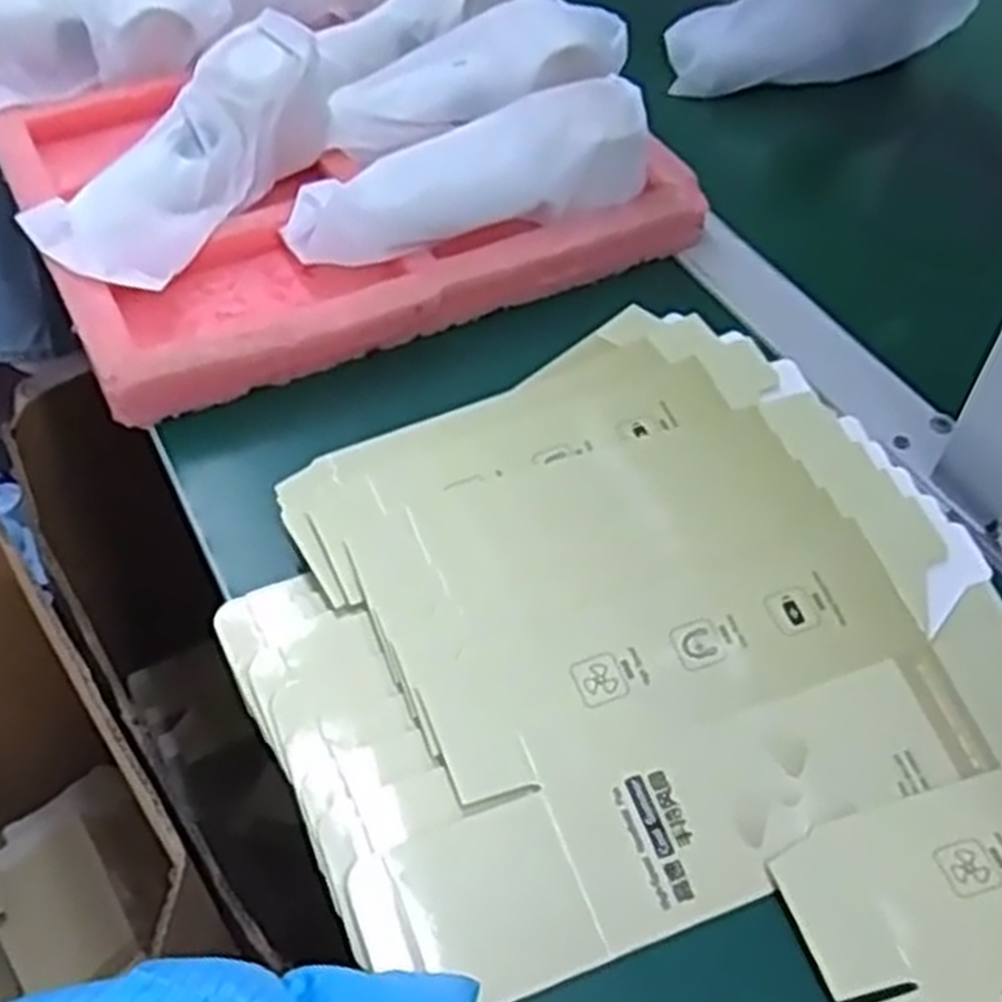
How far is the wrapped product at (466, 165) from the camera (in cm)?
53.9
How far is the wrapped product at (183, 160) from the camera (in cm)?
55.8
